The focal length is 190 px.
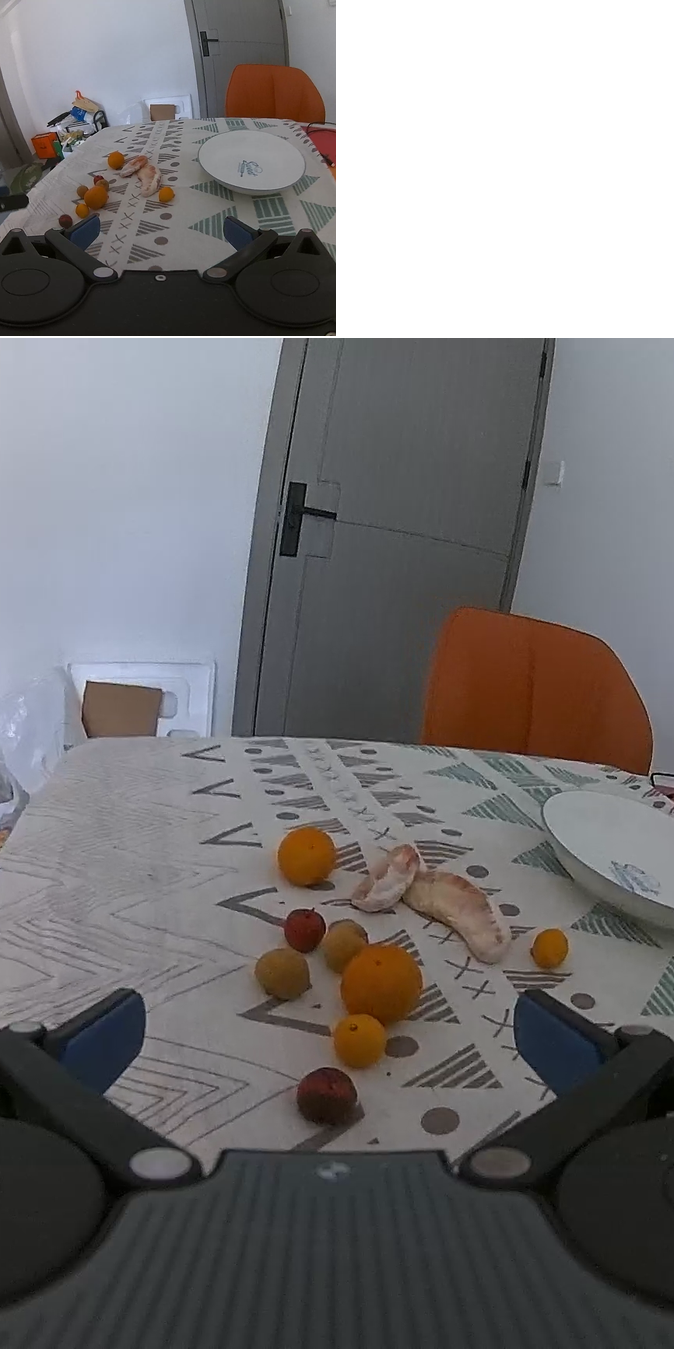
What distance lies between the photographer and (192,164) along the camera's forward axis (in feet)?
1.303

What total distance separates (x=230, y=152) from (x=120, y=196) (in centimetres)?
24.3

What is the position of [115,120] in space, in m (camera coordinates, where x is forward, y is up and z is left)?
(2.015, 0.520, 0.574)

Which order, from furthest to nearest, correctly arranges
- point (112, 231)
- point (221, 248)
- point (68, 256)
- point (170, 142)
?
point (170, 142) > point (112, 231) > point (221, 248) > point (68, 256)

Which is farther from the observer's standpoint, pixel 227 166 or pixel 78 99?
pixel 78 99

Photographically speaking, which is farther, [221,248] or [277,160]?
[277,160]

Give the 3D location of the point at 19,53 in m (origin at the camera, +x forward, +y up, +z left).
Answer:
(1.631, 1.535, 1.943)

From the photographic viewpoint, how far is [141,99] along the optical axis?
183.6cm

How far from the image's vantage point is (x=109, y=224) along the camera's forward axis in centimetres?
29.5

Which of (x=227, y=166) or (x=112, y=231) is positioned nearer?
(x=112, y=231)

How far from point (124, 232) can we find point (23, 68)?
9.024 ft

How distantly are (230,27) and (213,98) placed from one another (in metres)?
0.710

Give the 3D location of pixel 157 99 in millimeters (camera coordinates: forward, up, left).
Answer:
(1796, 667, 98)

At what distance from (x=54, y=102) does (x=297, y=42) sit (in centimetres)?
263.7

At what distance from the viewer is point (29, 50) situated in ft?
5.279

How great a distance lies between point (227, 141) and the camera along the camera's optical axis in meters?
0.408

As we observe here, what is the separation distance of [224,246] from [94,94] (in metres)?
2.074

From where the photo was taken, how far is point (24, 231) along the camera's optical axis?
290 mm

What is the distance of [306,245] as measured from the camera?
68 mm

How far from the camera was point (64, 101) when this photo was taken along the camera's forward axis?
197.5 cm

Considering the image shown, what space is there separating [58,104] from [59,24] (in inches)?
39.53

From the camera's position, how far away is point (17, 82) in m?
1.852

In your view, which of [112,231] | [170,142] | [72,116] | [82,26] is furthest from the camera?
[72,116]
